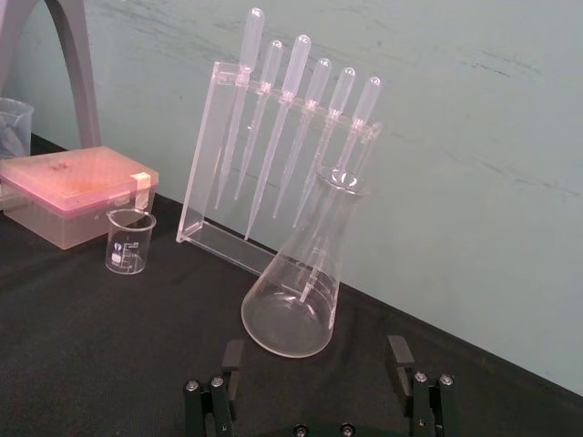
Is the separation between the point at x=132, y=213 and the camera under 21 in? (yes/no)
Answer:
Yes.
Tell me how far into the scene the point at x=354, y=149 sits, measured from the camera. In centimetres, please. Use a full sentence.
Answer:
The distance from the camera to the point at x=354, y=149 is 32.0 cm.
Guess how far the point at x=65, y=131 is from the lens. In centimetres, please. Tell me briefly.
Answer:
The point at x=65, y=131 is at a depth of 81.2 cm.
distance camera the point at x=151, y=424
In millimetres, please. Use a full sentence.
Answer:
The estimated depth of the point at x=151, y=424 from the camera is 219 mm.
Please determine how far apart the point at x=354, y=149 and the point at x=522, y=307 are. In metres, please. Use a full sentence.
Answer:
In the real scene, the point at x=354, y=149 and the point at x=522, y=307 are separated by 0.504 m, point to point.
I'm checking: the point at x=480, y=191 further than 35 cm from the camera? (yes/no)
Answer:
Yes.
